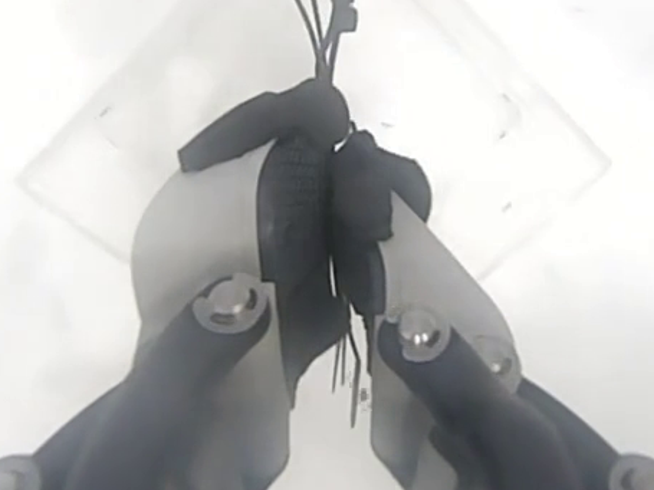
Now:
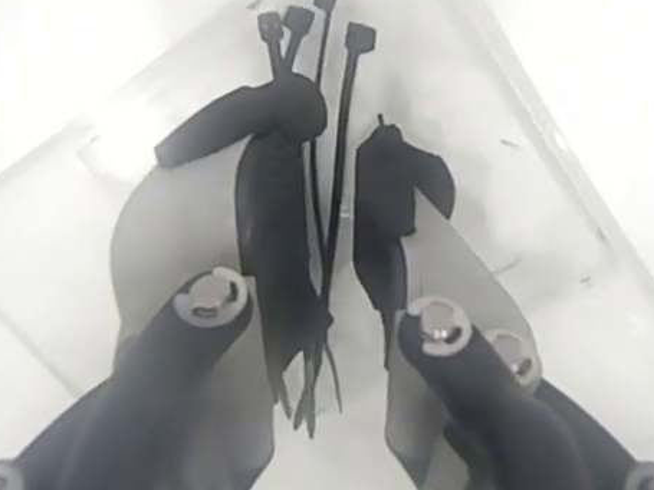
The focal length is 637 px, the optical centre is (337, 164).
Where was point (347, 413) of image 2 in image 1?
hidden
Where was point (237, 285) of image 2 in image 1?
moved
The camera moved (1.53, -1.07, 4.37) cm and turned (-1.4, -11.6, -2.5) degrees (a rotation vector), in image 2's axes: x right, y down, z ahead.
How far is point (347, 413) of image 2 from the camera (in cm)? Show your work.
Same point in image 1: hidden, so can't triangulate
Estimated depth ~ 15.8 cm
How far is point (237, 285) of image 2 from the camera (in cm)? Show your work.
Same point in image 1: it moved, so can't triangulate
Estimated depth ~ 9.3 cm
